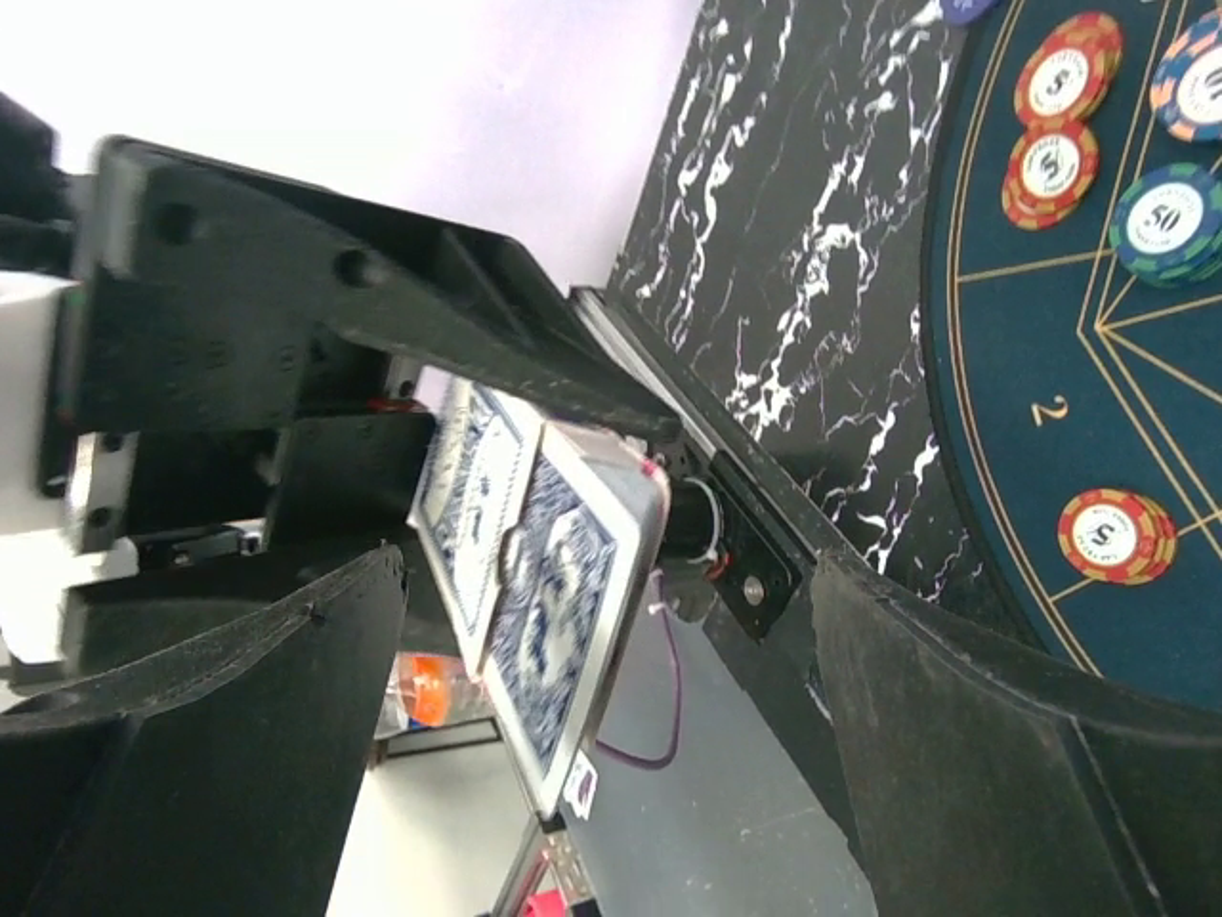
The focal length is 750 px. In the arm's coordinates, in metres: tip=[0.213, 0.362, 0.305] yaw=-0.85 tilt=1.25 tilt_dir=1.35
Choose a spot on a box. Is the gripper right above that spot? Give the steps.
Box: pixel (554, 593)
Where the gripper would land: (604, 565)
Offset right in the image ≈ -0.005 m
Offset up in the image ≈ -0.005 m
Image right, in the arm's axes = (cos(yaw), sin(yaw)) = (cos(-0.85), sin(-0.85)) = (0.660, -0.751)
Image up, in the arm's axes = (-sin(yaw), cos(yaw)) = (0.751, 0.660)
Move = offset right × image right + offset up × image up = -0.005 × (0.660, -0.751) + (-0.005) × (0.751, 0.660) = (-0.007, 0.000) m
Target = tip + move = (0.213, 0.362) + (-0.007, 0.000) = (0.206, 0.362) m
Length of the move = √((-0.007)² + 0.000²) = 0.007 m
Lined up (within 0.02 m)? 0.007 < 0.02, so yes
